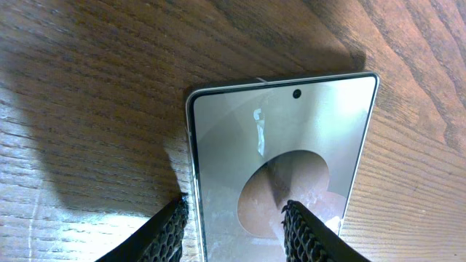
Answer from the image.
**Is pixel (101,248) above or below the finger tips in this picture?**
Below.

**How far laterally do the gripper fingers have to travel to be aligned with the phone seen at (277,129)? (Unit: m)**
0.017 m right.

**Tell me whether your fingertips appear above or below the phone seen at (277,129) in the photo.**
Below.

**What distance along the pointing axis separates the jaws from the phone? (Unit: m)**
0.008 m.

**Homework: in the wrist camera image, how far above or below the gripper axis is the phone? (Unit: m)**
0.034 m up.

